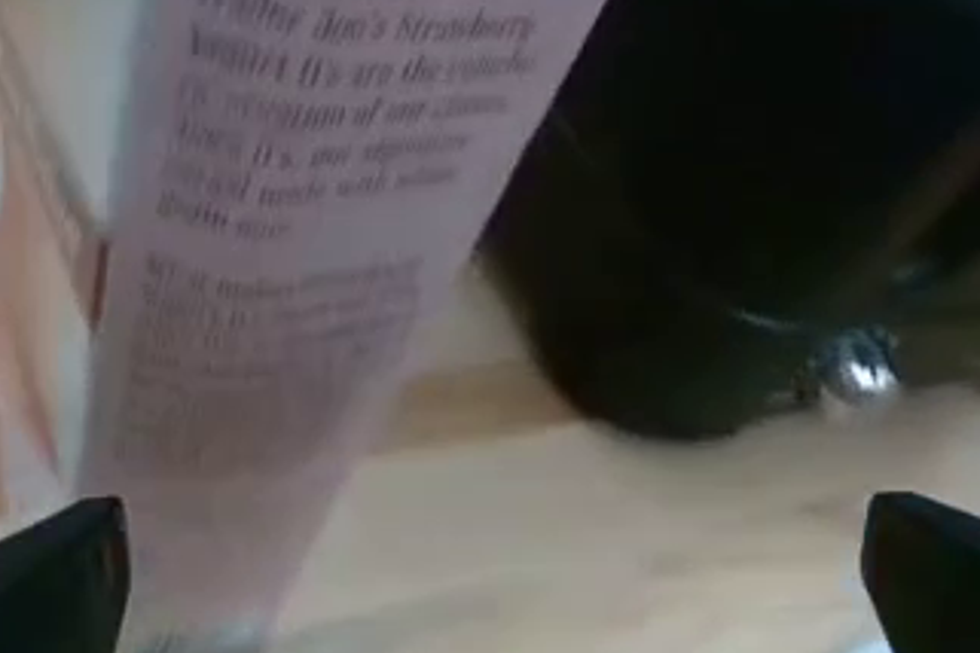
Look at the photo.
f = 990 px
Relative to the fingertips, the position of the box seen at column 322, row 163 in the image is higher.
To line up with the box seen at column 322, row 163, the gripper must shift left.
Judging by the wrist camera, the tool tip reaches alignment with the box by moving up.
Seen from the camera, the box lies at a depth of 5 inches.
